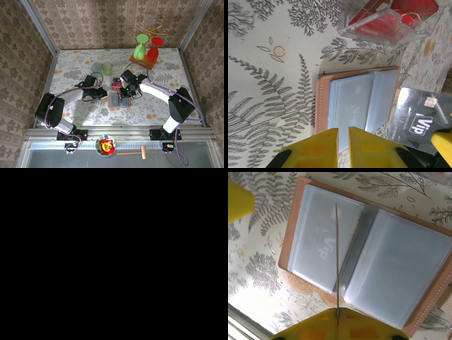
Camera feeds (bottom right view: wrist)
how far is the surface at (287,230) from the open card holder at (401,268) in real life
Answer in cm. Return JSON.
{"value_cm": 12.0}
Depth reading at the surface at (371,254)? Answer in cm. Return JSON.
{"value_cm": 15.2}
In three-dimensional space, how far apart are the surface at (228,289) and the surface at (371,254)? Answer in cm. Return JSON.
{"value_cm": 23.8}
Depth check: is the surface at (297,255) in front of the open card holder at (401,268) from the camera's point of view? Return JSON.
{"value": false}
